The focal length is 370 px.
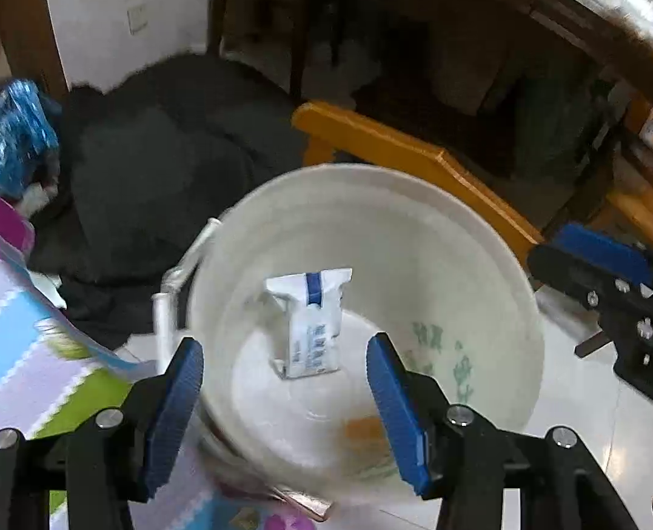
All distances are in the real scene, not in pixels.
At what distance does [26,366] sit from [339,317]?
0.984ft

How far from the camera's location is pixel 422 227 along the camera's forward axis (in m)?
0.32

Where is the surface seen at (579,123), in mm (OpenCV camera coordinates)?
(840, -445, 941)

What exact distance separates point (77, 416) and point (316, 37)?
1.63 meters

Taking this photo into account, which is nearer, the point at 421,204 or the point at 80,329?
the point at 421,204

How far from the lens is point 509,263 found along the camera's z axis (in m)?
0.27

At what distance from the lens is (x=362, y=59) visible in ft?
4.53

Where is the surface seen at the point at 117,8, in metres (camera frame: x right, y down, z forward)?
(-0.609, -0.784, 0.794)

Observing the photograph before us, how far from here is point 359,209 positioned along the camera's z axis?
1.061ft

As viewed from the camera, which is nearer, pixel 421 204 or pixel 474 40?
pixel 421 204

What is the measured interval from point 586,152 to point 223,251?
153.2 cm

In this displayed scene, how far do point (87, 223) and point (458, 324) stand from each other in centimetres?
77.6

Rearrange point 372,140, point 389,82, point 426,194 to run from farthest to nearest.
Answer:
point 389,82
point 372,140
point 426,194

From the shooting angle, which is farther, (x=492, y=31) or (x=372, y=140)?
(x=492, y=31)

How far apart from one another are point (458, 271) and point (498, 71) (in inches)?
32.25

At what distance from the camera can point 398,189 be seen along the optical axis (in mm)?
306

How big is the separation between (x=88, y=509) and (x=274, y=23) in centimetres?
176.3

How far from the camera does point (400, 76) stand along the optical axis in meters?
1.10

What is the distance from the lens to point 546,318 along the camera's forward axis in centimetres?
97.0

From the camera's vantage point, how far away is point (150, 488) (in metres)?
0.06

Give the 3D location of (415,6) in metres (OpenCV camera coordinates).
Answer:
(0.184, -0.490, 0.572)

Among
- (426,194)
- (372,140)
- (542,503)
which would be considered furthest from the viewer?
(372,140)

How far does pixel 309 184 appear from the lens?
28.4cm
